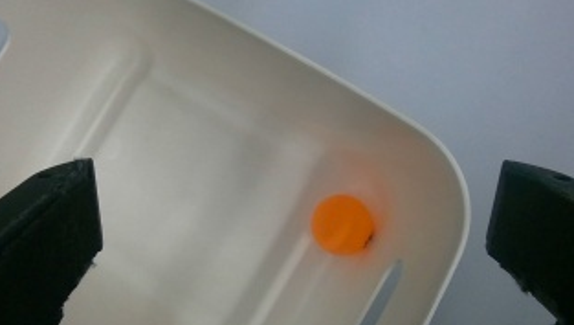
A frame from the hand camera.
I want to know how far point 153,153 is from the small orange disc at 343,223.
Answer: Taking depth into account, point 153,153 and the small orange disc at 343,223 are 5.9 inches apart.
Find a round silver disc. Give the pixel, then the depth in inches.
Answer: I can't see the round silver disc here.
